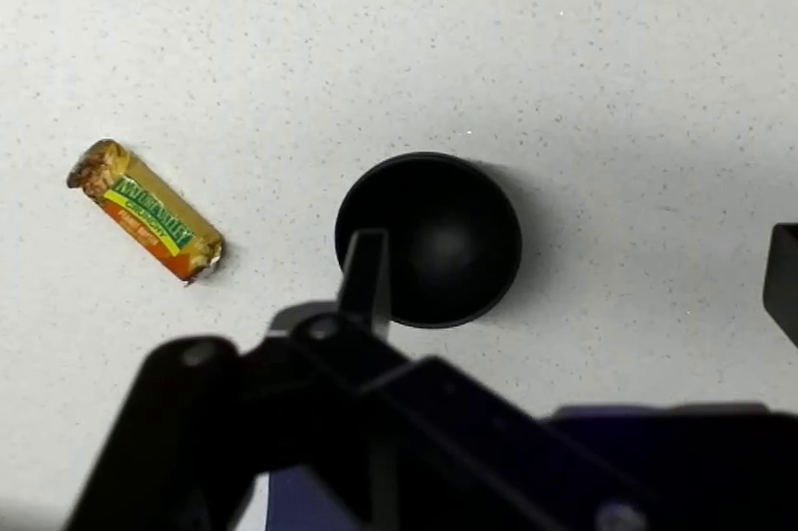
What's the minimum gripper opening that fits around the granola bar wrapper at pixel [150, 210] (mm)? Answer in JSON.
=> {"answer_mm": 43}
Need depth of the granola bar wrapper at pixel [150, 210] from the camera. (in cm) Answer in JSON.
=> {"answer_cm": 50.8}
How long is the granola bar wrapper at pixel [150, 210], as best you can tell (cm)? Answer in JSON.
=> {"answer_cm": 12.1}
